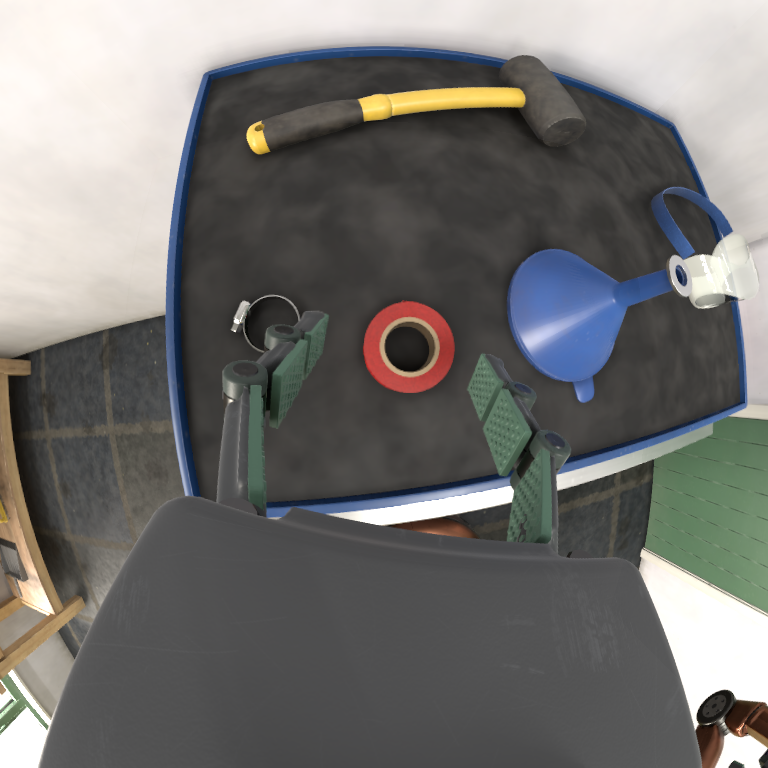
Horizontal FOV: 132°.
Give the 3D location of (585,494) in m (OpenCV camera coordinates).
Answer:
(0.919, 0.504, 1.272)

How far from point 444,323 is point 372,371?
0.196 ft

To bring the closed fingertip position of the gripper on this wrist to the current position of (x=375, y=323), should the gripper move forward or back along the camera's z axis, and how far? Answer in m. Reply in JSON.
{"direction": "forward", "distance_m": 0.051}

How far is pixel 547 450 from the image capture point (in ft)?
0.36

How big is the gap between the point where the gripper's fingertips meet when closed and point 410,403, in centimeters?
7.6

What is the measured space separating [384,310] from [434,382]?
0.195 feet

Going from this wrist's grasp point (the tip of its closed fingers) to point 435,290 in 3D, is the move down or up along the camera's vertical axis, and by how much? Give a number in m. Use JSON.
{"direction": "up", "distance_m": 0.061}

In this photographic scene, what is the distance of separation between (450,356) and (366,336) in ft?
0.19

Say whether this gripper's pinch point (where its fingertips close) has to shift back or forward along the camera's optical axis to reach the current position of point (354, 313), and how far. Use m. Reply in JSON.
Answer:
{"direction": "forward", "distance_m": 0.069}

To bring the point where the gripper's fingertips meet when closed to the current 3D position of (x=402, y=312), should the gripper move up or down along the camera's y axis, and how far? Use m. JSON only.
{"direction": "up", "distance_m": 0.039}

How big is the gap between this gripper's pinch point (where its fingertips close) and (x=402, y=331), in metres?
0.08

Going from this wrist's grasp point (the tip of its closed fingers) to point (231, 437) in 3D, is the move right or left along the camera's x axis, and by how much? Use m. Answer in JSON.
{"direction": "left", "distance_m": 0.052}

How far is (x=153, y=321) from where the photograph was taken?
1.13m

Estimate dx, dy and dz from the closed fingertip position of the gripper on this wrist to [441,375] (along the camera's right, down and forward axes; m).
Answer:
(0.030, 0.004, 0.054)

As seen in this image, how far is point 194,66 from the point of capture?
8.03 inches

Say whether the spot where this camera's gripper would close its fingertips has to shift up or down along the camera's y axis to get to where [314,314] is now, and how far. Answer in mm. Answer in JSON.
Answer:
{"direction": "up", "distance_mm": 26}

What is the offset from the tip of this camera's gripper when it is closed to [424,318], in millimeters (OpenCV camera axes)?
(19, -35, 54)

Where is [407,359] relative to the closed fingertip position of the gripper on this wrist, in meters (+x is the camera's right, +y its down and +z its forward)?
(0.008, -0.009, 0.072)

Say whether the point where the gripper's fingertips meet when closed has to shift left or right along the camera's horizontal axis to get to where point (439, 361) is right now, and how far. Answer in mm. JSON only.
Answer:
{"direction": "right", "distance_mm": 29}

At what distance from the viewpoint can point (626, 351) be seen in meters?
0.26
